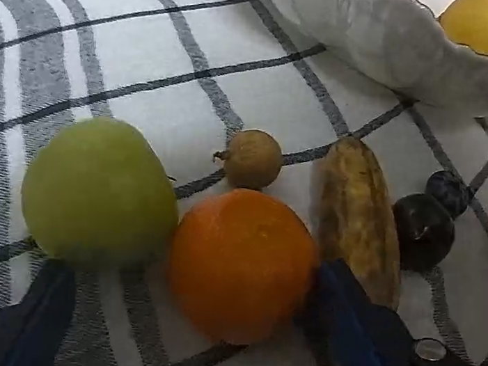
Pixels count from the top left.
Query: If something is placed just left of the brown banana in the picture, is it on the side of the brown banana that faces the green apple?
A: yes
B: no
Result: A
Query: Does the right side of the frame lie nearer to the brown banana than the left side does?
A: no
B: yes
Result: B
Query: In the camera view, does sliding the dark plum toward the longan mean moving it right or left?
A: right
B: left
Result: B
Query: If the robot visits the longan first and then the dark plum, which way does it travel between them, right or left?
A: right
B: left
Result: A
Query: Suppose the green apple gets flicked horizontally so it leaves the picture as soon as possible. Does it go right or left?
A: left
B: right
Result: A
